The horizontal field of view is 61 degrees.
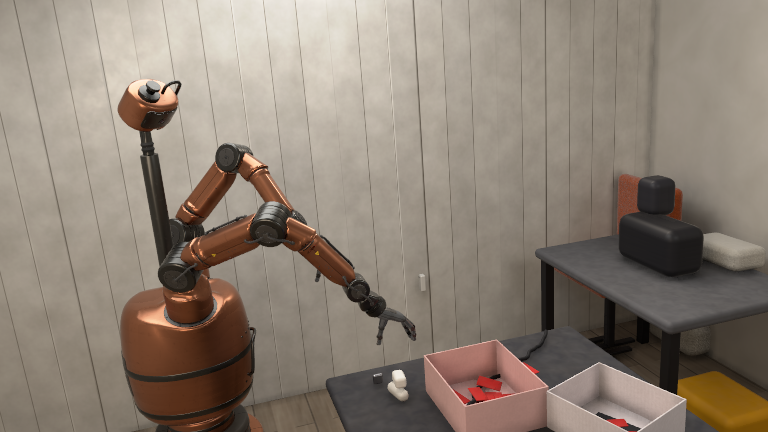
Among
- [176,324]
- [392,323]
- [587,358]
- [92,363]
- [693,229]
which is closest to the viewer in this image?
[176,324]

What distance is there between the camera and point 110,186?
284.6 centimetres

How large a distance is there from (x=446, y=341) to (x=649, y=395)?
1.887 m

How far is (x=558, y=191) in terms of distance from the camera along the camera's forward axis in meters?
3.528

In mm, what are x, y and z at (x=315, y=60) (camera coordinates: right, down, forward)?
(-315, -715, 2976)

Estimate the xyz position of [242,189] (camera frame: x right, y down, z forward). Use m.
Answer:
(-0.660, -0.124, 3.019)

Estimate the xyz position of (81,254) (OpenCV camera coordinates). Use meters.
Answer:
(-1.344, 0.171, 2.878)

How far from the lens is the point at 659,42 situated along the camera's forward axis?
344.1 centimetres

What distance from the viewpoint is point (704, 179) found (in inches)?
129.08

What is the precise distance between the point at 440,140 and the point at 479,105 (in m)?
0.267

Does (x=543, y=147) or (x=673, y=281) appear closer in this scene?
(x=673, y=281)

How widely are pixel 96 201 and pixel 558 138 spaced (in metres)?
2.300

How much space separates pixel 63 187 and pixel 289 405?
1.486 meters

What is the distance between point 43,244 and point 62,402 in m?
0.766

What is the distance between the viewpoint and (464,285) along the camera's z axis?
349.5 centimetres

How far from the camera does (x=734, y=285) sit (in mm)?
2705

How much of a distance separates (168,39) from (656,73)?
2.501 meters

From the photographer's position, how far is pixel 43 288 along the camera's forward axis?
2865 mm

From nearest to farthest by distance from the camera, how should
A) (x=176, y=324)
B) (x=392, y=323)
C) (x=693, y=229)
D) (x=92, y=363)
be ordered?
(x=176, y=324) → (x=693, y=229) → (x=92, y=363) → (x=392, y=323)

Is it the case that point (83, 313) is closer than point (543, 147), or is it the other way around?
point (83, 313)

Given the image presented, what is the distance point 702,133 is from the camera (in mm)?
3246

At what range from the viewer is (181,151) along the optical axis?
2.899 m

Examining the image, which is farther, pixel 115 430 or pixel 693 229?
pixel 115 430
